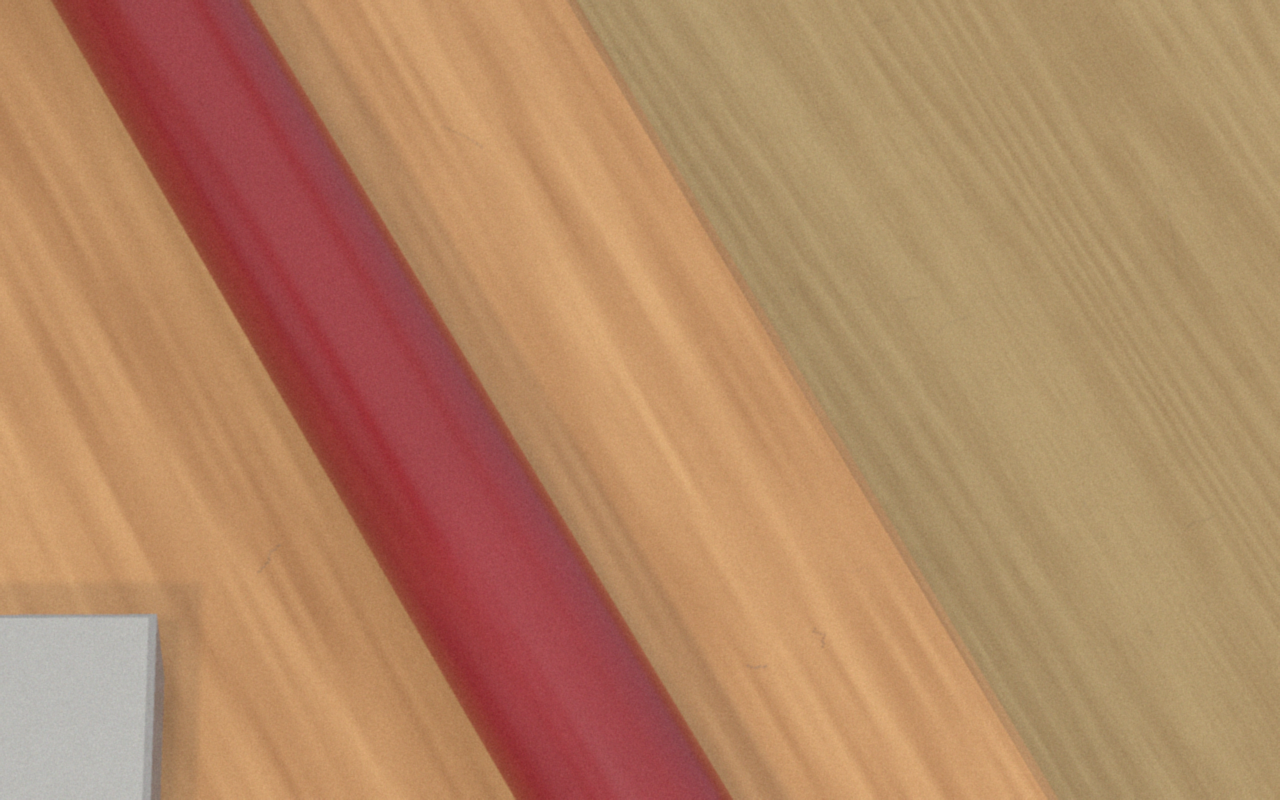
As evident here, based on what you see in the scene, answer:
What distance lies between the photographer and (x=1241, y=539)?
163.7 cm

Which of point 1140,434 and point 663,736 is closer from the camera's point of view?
point 663,736

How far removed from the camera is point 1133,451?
1.653 m

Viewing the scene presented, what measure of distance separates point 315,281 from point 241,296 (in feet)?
0.042

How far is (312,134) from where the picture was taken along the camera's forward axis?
0.701 meters

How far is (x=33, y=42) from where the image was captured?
2.413 feet

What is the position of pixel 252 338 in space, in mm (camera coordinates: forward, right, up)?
(694, -53, 8)

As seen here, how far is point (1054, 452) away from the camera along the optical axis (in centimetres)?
165.2

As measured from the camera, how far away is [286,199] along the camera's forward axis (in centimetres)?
69.2

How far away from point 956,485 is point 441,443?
98.0 centimetres

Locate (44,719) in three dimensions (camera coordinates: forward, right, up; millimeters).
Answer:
(656, -77, -42)

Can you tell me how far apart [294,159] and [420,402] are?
0.141ft

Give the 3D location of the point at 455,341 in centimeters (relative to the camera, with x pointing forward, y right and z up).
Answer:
(68.9, -2.5, 0.8)

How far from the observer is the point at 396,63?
73.5 centimetres

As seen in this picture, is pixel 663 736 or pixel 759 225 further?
pixel 759 225

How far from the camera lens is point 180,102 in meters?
0.702

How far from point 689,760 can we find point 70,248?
0.128m

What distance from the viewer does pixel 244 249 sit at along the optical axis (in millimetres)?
692

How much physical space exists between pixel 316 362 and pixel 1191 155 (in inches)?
41.67

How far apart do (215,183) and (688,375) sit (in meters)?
0.072
